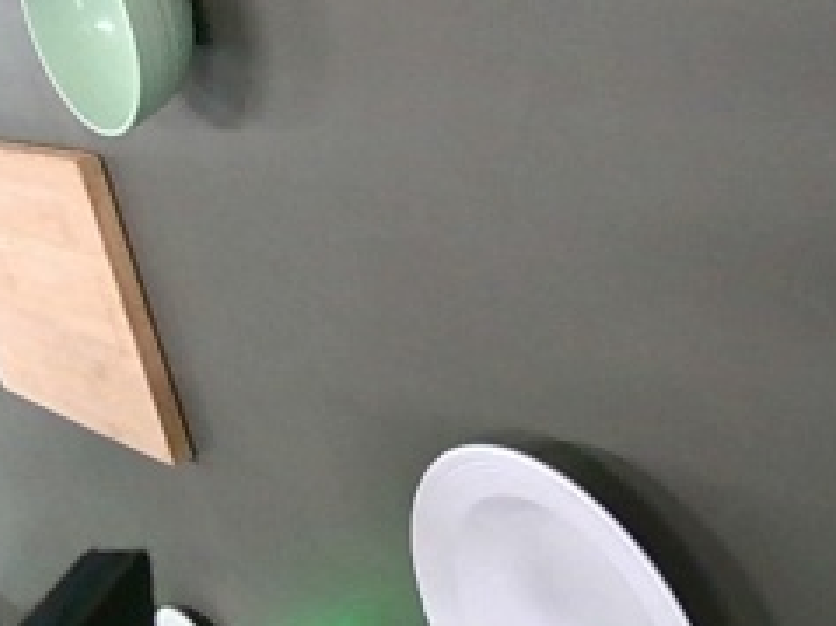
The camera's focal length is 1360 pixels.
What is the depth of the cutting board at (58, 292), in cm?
108.1
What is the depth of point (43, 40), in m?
0.82
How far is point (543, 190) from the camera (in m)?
0.61
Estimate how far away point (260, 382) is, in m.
0.88
